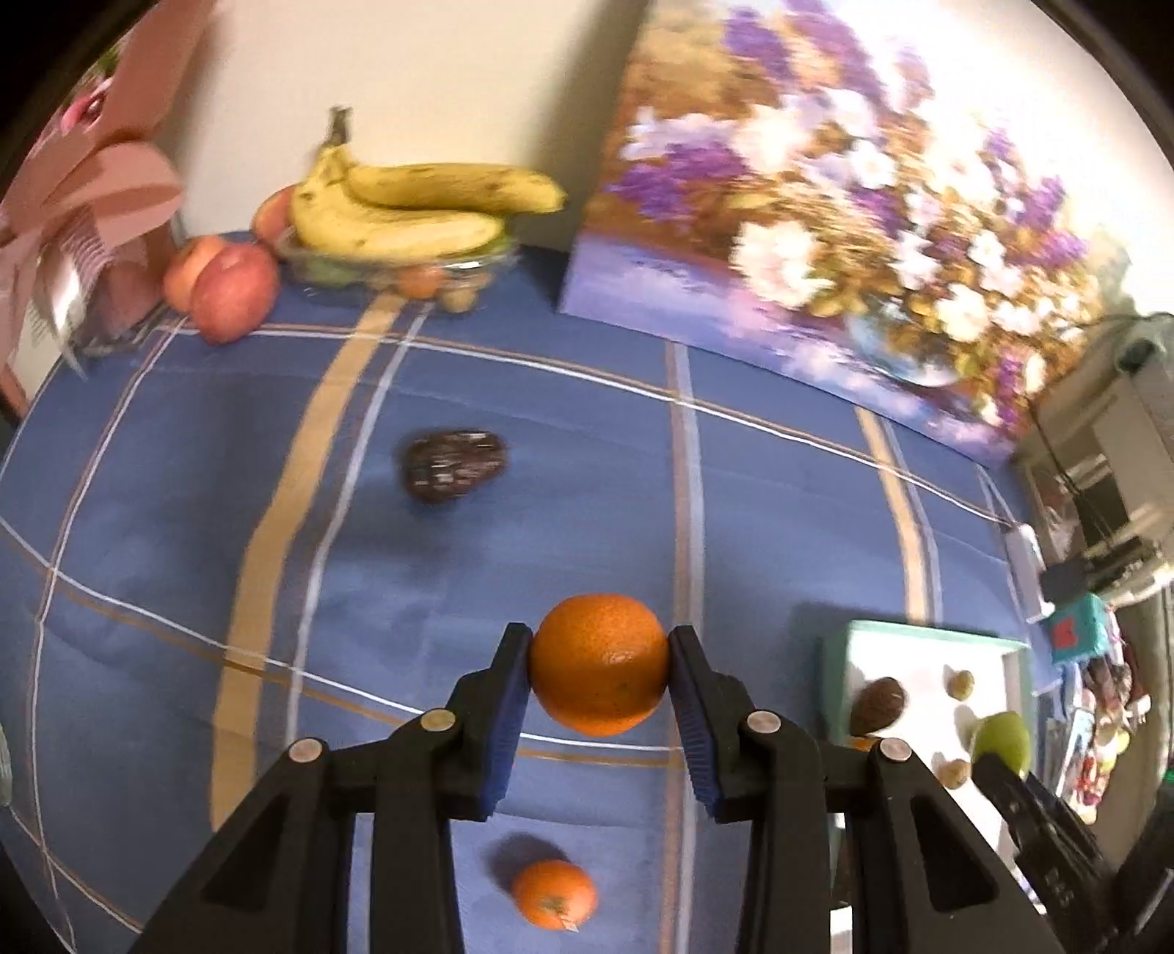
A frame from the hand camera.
longest extent of the dark wrinkled fruit at 446,465: 0.055 m
the flower painting at 800,210 z-depth: 0.243 m
the dark wrinkled fruit at 446,465 depth value: 0.216 m
